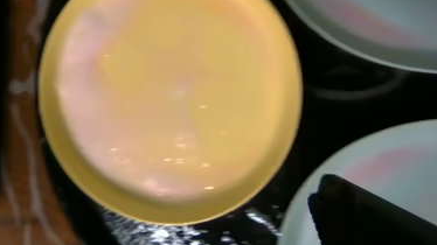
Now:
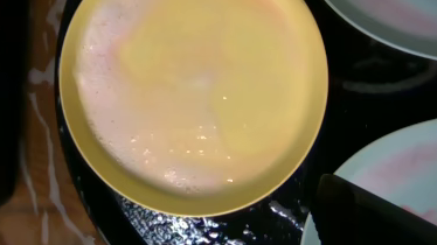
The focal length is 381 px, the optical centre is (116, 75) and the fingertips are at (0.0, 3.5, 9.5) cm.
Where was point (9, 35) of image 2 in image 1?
out of view
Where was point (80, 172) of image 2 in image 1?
[62, 183]
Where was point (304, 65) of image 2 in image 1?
[278, 74]
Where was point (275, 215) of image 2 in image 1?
[252, 221]
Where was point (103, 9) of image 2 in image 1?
[83, 20]
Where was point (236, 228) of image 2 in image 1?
[216, 235]
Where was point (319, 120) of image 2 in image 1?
[294, 127]
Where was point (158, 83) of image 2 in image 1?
[137, 92]
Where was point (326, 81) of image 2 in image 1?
[300, 89]
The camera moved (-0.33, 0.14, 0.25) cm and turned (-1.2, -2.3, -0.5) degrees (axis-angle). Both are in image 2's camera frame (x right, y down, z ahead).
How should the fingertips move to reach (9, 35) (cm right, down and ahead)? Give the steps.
In image 1: out of view, so can't triangulate
Estimated depth ≈ 32.9 cm
Right of the camera = (x - centre x) * depth / focal length = (9 - 116) * 32.9 / 381 = -9.2 cm
Down from the camera = (y - centre y) * depth / focal length = (35 - 75) * 32.9 / 381 = -3.5 cm
Offset = (right, down, depth) - fingertips = (-9.2, -3.5, 32.9) - (0.0, 3.5, 9.5) = (-9.2, -7.0, 23.4) cm
Would closing now pinch that exact spot? no
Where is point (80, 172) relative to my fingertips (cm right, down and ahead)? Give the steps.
In image 1: (62, 183)
Lens distortion: small
Without the rotation = (62, 183) rotated by (1.2, 2.3, 0.5) degrees = (77, 174)
Shift in x = 77 - 80 = -3 px, too small to triangulate
Estimated depth ≈ 29.8 cm
Right of the camera = (x - centre x) * depth / focal length = (80 - 116) * 29.8 / 381 = -2.8 cm
Down from the camera = (y - centre y) * depth / focal length = (172 - 75) * 29.8 / 381 = 7.6 cm
Offset = (right, down, depth) - fingertips = (-2.8, 7.6, 29.8) - (0.0, 3.5, 9.5) = (-2.8, 4.1, 20.3) cm
Would closing now pinch that exact spot? no
